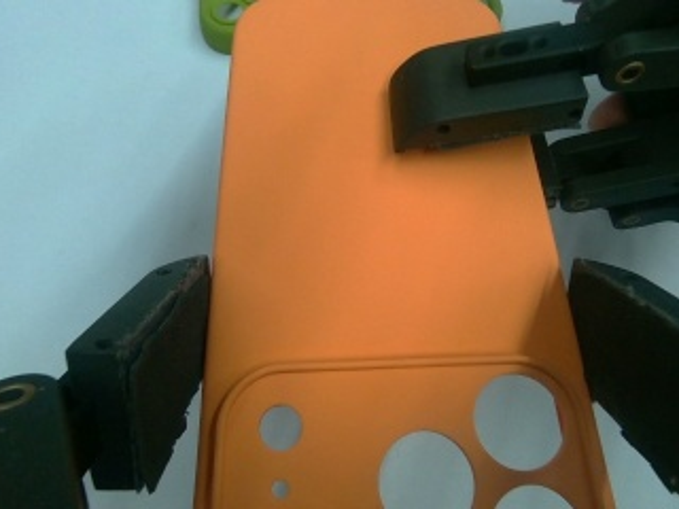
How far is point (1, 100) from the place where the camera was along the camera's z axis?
0.656 feet

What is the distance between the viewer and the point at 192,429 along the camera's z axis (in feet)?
0.51

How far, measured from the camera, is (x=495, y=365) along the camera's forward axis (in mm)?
76

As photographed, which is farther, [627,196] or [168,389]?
[627,196]

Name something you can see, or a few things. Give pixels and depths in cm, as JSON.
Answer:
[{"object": "orange phone case", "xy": [376, 264], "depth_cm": 8.3}]

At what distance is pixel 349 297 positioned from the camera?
8.0cm

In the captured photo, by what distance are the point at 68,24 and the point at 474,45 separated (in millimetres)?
218

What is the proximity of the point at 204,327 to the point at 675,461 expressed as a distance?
0.07 meters

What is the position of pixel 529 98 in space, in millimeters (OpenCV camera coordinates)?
(34, -28, 81)

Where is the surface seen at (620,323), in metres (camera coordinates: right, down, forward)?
(0.044, 0.011, 0.071)

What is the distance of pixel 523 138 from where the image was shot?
0.09 m

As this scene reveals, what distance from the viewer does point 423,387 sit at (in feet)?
0.24

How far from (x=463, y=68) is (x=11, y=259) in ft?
0.57

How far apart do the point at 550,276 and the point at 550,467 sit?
0.105 ft

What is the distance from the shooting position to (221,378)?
7.4cm

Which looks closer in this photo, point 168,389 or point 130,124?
point 168,389

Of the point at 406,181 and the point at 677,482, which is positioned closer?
the point at 677,482

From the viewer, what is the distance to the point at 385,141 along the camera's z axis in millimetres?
94
